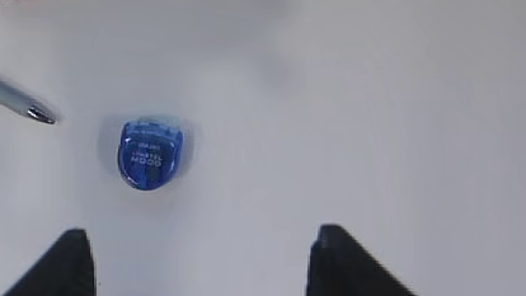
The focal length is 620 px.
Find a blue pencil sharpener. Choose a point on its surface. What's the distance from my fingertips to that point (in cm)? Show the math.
Where the fingertips would meet: at (197, 244), depth ≈ 12.1 cm
Blue pencil sharpener: at (151, 144), depth ≈ 37.2 cm
Forward = object depth − fingertip depth = 37.2 − 12.1 = 25.1 cm
Right of the fingertips ≈ -3.0 cm
Down from the fingertips ≈ -0.7 cm
Distance = √(forward² + right² + down²) = √(25.1² + (-3.0)² + (-0.7)²) = 25.3 cm
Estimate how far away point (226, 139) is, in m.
0.387
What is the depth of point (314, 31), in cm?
38.8
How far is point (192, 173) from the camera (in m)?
0.387
